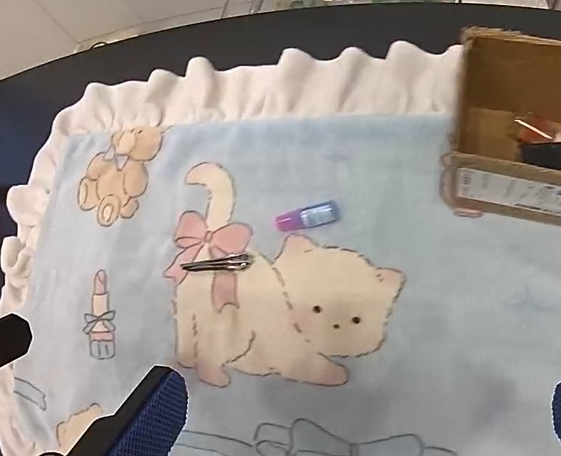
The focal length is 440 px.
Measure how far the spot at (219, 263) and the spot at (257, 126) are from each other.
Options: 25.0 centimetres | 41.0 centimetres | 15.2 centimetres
15.2 centimetres
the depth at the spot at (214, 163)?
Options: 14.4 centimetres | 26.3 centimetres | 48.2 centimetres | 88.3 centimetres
48.2 centimetres
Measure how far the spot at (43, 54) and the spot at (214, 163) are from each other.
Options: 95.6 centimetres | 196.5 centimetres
196.5 centimetres
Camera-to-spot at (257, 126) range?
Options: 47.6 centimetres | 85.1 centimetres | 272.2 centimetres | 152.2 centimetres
47.6 centimetres
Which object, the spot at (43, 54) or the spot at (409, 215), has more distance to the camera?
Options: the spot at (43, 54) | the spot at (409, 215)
the spot at (43, 54)
